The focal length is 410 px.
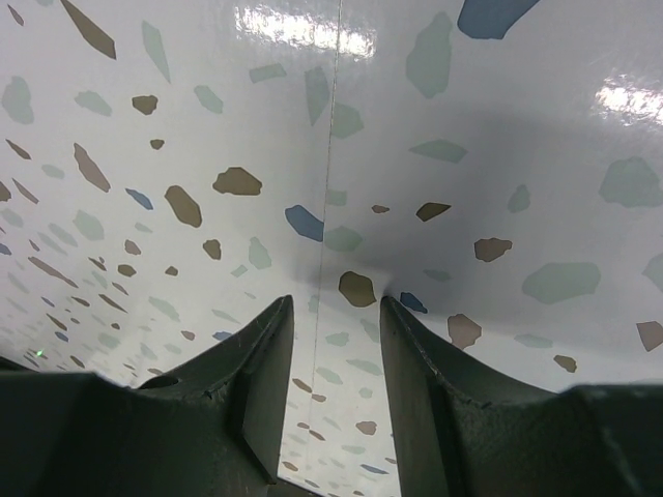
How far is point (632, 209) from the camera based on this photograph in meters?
0.10

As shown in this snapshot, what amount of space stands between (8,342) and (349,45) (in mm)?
450

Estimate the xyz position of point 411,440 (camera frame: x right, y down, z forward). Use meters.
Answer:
(0.015, 0.039, 0.085)

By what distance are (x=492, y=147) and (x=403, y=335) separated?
5.1cm

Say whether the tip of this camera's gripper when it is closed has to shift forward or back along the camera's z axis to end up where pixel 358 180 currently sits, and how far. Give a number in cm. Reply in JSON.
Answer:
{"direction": "back", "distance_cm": 3.4}

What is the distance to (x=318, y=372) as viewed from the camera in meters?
0.21

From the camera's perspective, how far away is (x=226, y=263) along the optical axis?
0.547ft

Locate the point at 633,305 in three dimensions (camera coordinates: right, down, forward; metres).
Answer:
(0.083, 0.014, 0.113)

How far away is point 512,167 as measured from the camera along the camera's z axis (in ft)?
0.32

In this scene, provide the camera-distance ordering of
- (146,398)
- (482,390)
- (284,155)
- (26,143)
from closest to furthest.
(146,398)
(482,390)
(284,155)
(26,143)

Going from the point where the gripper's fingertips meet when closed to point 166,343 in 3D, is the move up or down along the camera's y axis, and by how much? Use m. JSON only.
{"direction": "down", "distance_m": 0.036}

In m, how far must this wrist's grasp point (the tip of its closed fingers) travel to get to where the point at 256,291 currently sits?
0.04

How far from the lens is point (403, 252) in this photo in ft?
0.42

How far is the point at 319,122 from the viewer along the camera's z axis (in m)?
0.11

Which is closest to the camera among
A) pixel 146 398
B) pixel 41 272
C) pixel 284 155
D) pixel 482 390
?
pixel 146 398

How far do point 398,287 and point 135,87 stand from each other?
10.4 centimetres

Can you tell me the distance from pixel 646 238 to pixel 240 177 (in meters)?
0.11

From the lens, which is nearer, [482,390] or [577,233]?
[482,390]

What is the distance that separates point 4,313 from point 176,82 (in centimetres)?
32.2

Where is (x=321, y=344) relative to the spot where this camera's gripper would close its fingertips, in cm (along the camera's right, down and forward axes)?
(-0.7, 2.3, 3.6)

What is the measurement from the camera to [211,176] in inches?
5.30

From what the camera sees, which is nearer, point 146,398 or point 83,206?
point 146,398

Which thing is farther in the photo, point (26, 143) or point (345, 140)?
point (26, 143)

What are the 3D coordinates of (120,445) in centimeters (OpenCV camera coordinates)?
(-2.1, 1.8, 3.9)

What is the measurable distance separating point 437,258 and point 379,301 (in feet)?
0.11

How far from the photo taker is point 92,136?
14.1cm

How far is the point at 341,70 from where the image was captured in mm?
95
